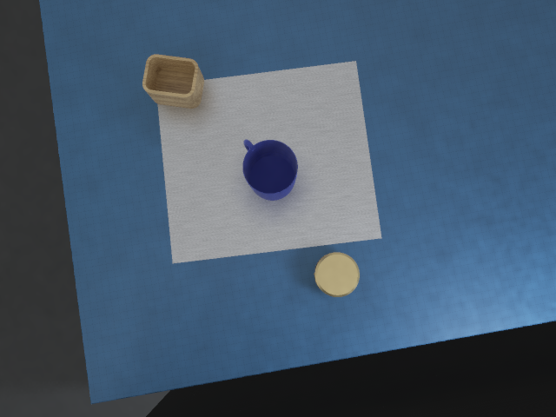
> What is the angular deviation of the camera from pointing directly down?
about 7 deg
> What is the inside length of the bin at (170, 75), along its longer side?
about 3.6 inches
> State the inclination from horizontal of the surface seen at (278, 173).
about 0 deg
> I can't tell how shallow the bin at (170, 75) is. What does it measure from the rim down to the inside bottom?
about 2.4 inches
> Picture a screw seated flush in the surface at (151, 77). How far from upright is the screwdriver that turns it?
about 90 deg
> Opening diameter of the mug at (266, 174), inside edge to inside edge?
about 3.8 inches
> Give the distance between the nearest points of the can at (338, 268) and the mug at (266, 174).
about 5.5 inches
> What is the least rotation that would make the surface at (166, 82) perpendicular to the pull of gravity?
about 0 deg
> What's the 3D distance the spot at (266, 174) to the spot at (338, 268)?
about 9.2 inches
